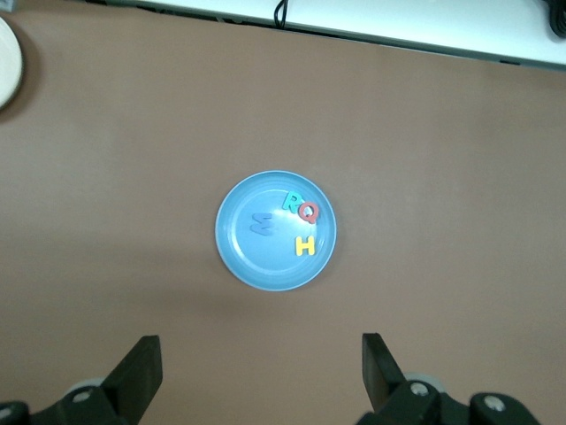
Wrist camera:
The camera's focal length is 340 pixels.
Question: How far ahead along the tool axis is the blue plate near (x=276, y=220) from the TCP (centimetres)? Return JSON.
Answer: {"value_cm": 41.7}

